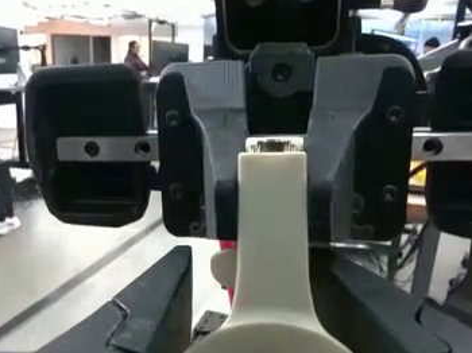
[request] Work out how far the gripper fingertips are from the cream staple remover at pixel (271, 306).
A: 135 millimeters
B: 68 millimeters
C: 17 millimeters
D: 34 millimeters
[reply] D
